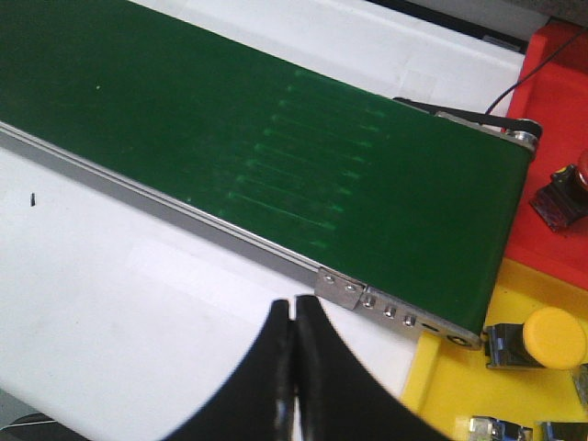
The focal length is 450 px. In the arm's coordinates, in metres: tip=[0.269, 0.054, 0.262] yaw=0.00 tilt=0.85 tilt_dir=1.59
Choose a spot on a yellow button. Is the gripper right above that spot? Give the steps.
Yellow button: at (554, 337)
Where the gripper would land: (309, 401)
Error right in the image ≈ 0.151 m
Error up in the image ≈ 0.030 m
Image right, in the arm's axes = (cos(yaw), sin(yaw)) = (cos(0.00), sin(0.00)) = (1.000, 0.000)
Image up, in the arm's axes = (-sin(yaw), cos(yaw)) = (0.000, 1.000)
Move = error right · image right + error up · image up = 0.151 · (1.000, 0.000) + 0.030 · (0.000, 1.000) = (0.151, 0.030) m
Goal = tip + move = (0.269, 0.054) + (0.151, 0.030) = (0.420, 0.084) m
Length of the move = √(0.151² + 0.030²) = 0.154 m
Lined up (within 0.02 m)? 0.154 ≥ 0.02, so no
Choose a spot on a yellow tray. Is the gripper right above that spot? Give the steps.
Yellow tray: at (450, 388)
Where the gripper would land: (309, 401)
Error right in the image ≈ 0.105 m
Error up in the image ≈ 0.012 m
Image right, in the arm's axes = (cos(yaw), sin(yaw)) = (cos(0.00), sin(0.00)) = (1.000, 0.000)
Image up, in the arm's axes = (-sin(yaw), cos(yaw)) = (0.000, 1.000)
Move = error right · image right + error up · image up = 0.105 · (1.000, 0.000) + 0.012 · (0.000, 1.000) = (0.105, 0.012) m
Goal = tip + move = (0.269, 0.054) + (0.105, 0.012) = (0.374, 0.066) m
Length of the move = √(0.105² + 0.012²) = 0.106 m
Lined up (within 0.02 m)? 0.106 ≥ 0.02, so no
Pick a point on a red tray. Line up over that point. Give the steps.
Red tray: at (552, 98)
Where the gripper would land: (309, 401)
Error right in the image ≈ 0.248 m
Error up in the image ≈ 0.269 m
Image right, in the arm's axes = (cos(yaw), sin(yaw)) = (cos(0.00), sin(0.00)) = (1.000, 0.000)
Image up, in the arm's axes = (-sin(yaw), cos(yaw)) = (0.000, 1.000)
Move = error right · image right + error up · image up = 0.248 · (1.000, 0.000) + 0.269 · (0.000, 1.000) = (0.248, 0.269) m
Goal = tip + move = (0.269, 0.054) + (0.248, 0.269) = (0.517, 0.323) m
Length of the move = √(0.248² + 0.269²) = 0.366 m
Already lined up (within 0.02 m)? 0.366 ≥ 0.02, so no
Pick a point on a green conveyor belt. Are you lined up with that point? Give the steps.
Green conveyor belt: at (395, 195)
Where the gripper would land: (309, 401)
Error right in the image ≈ 0.068 m
Error up in the image ≈ 0.133 m
Image right, in the arm's axes = (cos(yaw), sin(yaw)) = (cos(0.00), sin(0.00)) = (1.000, 0.000)
Image up, in the arm's axes = (-sin(yaw), cos(yaw)) = (0.000, 1.000)
Move = error right · image right + error up · image up = 0.068 · (1.000, 0.000) + 0.133 · (0.000, 1.000) = (0.068, 0.133) m
Goal = tip + move = (0.269, 0.054) + (0.068, 0.133) = (0.337, 0.187) m
Length of the move = √(0.068² + 0.133²) = 0.149 m
Lined up (within 0.02 m)? 0.149 ≥ 0.02, so no
